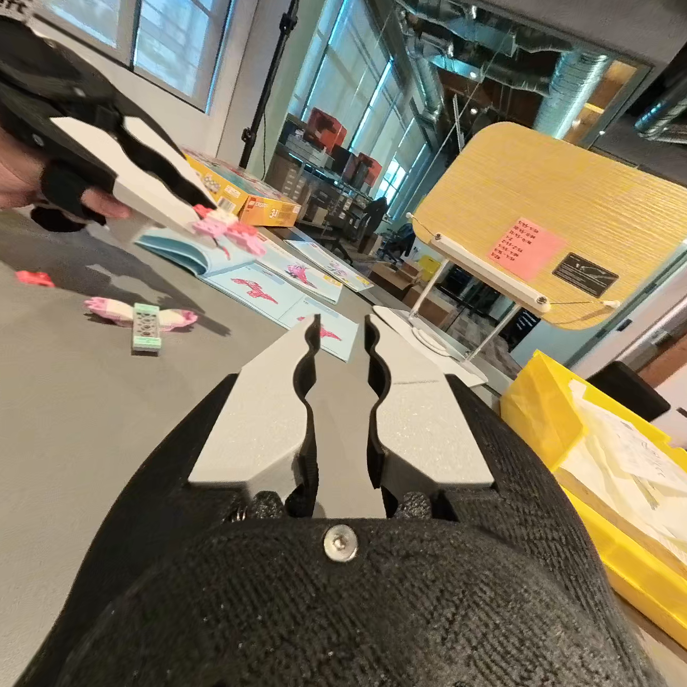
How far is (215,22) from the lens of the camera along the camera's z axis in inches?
102.07

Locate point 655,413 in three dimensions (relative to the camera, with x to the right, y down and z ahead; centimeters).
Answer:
(233.4, 52.6, 215.8)

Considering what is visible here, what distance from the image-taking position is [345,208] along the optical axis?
482.3 centimetres

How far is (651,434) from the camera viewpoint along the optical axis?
0.42 meters

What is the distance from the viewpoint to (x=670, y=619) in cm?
22.4

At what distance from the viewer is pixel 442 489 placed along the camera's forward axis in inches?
2.47

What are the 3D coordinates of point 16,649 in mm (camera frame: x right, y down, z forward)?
(-103, 97, 91)

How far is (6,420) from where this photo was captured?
0.448 feet

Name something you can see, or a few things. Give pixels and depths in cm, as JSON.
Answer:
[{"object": "pink assembly", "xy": [227, 228], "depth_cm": 20.8}, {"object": "yellow lego box", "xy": [256, 208], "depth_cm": 56.6}, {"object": "booklets", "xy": [267, 286], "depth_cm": 39.4}]

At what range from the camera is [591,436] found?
304 mm

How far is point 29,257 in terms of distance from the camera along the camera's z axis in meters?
0.23

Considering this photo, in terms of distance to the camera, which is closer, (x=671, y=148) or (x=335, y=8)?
(x=671, y=148)

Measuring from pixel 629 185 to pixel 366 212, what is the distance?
145.14 inches

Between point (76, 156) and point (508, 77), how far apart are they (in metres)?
4.96

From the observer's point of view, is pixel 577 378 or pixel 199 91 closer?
pixel 577 378

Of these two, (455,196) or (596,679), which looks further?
(455,196)

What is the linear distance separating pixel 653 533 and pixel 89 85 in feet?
1.73

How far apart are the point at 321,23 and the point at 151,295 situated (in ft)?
15.96
